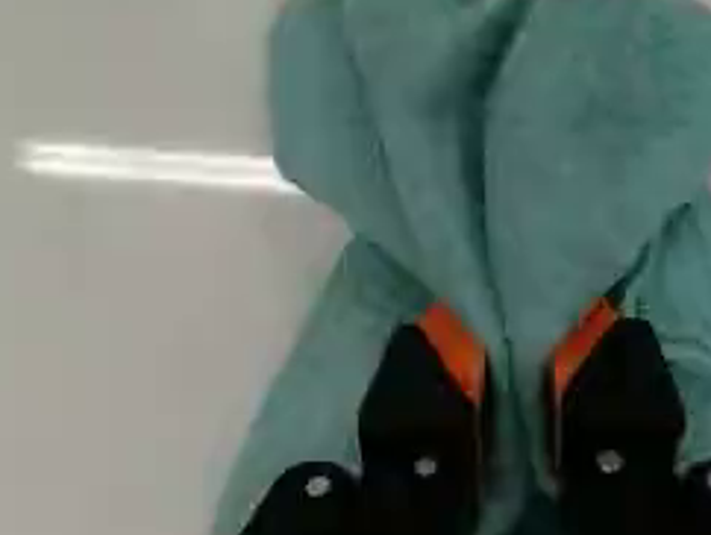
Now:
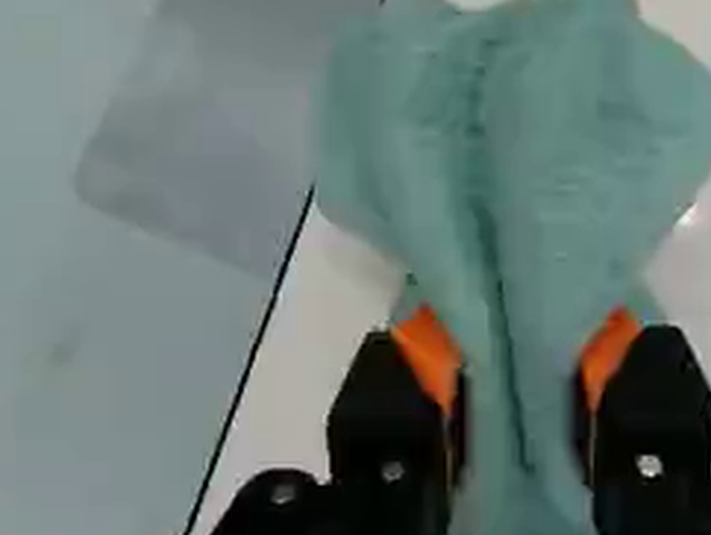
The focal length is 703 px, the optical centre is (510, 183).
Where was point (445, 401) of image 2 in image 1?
on the gripper
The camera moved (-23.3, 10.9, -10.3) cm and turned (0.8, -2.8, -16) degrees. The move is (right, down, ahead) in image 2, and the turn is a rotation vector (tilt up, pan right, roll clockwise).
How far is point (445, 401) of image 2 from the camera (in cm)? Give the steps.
Match in image 1: it moves with the camera, so can't triangulate
Estimated depth ≈ 14.8 cm
